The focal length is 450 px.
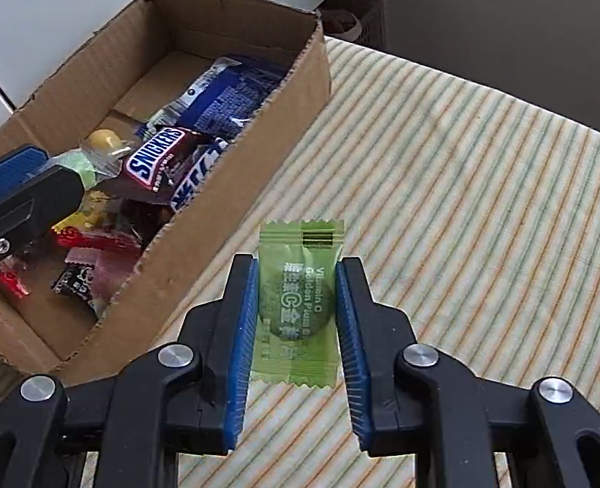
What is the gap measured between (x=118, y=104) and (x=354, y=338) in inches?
11.88

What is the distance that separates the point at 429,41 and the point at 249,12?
1.944 feet

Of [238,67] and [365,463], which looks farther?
[238,67]

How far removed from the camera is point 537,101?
707 millimetres

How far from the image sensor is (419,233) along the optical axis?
0.239 meters

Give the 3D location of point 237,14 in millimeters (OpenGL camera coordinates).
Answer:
(-44, 158, -283)

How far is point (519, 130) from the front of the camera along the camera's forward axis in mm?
256

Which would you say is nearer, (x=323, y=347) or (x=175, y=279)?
(x=323, y=347)

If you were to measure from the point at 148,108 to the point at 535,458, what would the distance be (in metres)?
0.324

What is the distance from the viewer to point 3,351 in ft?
0.588

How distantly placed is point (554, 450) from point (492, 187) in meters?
0.207

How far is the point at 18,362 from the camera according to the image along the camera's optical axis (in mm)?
181

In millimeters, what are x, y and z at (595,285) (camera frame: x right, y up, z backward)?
(157, -30, -205)

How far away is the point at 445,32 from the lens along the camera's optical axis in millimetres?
712

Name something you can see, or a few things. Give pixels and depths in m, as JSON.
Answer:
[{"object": "flat green candy sachet", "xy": [298, 301], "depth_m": 0.120}, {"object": "striped tablecloth", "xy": [508, 205], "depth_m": 0.236}, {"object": "box", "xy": [245, 162], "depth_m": 0.228}]

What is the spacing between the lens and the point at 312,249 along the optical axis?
126 millimetres

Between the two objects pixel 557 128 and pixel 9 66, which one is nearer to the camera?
pixel 557 128

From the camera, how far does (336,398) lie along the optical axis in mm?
210
